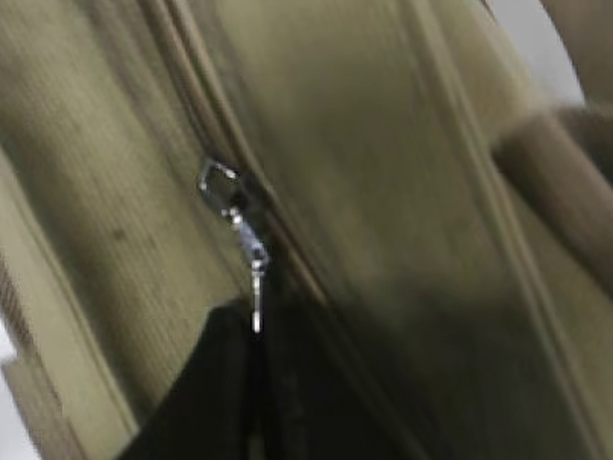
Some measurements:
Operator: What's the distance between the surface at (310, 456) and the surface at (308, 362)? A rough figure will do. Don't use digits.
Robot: two centimetres
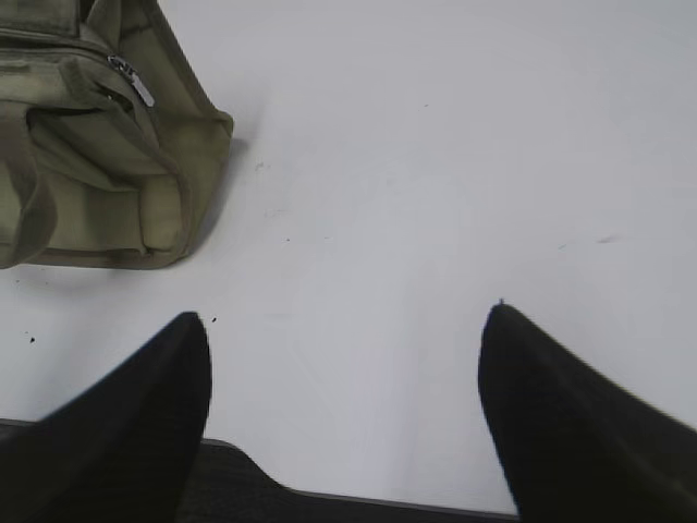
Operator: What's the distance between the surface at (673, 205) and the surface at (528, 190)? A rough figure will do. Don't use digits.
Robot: ten centimetres
